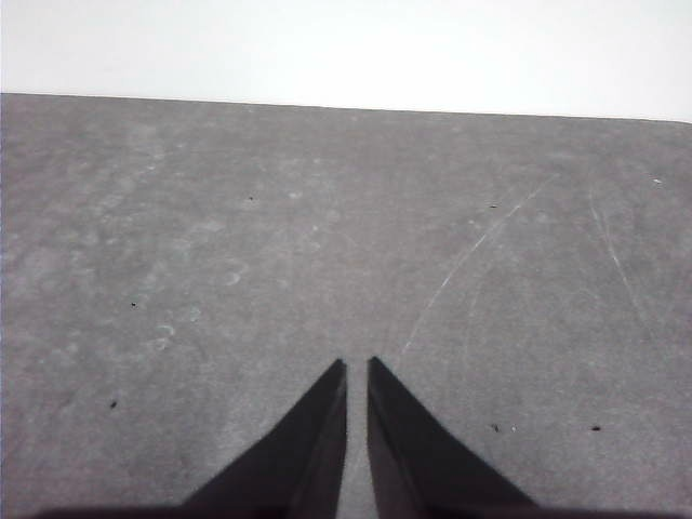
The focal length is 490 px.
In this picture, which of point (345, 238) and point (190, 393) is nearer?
point (190, 393)

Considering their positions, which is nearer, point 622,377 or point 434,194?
point 622,377

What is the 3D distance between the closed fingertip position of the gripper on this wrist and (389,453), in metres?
0.037

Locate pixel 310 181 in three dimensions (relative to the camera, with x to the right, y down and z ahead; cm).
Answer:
(-4.5, -7.8, 49.4)

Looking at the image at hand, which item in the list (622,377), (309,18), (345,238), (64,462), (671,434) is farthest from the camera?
(309,18)

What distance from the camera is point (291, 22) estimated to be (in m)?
0.628

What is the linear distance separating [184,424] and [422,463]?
0.204 m

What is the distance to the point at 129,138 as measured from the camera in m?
0.564

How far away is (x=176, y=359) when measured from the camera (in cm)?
28.3

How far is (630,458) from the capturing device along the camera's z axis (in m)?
0.243

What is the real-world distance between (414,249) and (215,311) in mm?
165

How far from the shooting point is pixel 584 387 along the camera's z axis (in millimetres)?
280

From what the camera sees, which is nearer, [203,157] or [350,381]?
[350,381]

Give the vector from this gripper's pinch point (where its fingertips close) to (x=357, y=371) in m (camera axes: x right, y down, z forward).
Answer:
(0.001, 0.036, 0.159)

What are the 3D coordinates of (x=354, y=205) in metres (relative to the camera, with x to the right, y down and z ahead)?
(-0.001, -0.049, 0.453)

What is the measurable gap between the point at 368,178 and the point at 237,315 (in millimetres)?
237

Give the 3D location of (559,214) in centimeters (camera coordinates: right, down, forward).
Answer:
(19.1, -4.1, 45.6)

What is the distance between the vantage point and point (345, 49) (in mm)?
645

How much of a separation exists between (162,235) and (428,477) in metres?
0.367

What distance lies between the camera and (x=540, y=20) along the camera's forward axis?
2.018 ft

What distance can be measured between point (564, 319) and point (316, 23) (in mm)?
493

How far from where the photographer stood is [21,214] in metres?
0.411

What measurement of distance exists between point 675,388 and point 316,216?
28.8cm

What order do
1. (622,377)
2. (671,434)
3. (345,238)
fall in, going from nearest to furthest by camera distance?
(671,434) → (622,377) → (345,238)

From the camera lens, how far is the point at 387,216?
17.24 inches

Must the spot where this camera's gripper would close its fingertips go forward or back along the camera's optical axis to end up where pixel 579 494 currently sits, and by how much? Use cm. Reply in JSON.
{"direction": "forward", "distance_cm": 10.3}

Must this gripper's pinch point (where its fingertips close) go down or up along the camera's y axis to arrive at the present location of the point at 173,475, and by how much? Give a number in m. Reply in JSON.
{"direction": "down", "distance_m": 0.070}
